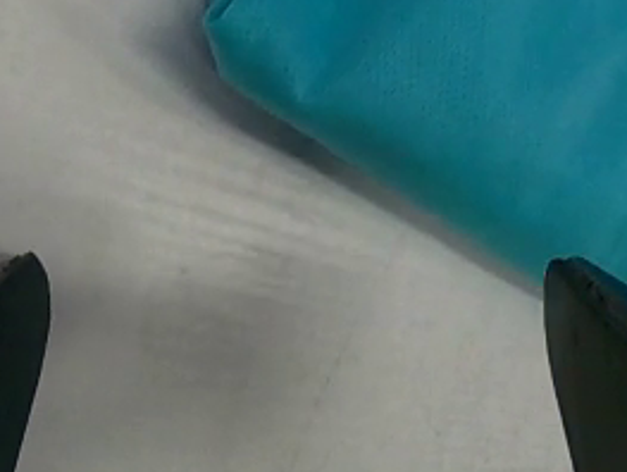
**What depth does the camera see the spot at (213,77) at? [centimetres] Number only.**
17.8

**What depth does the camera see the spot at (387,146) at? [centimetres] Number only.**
17.3

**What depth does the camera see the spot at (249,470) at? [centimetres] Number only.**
19.2

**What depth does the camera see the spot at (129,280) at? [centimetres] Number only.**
17.0

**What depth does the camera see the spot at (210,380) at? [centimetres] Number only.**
18.4

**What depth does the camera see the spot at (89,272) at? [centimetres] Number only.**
16.4

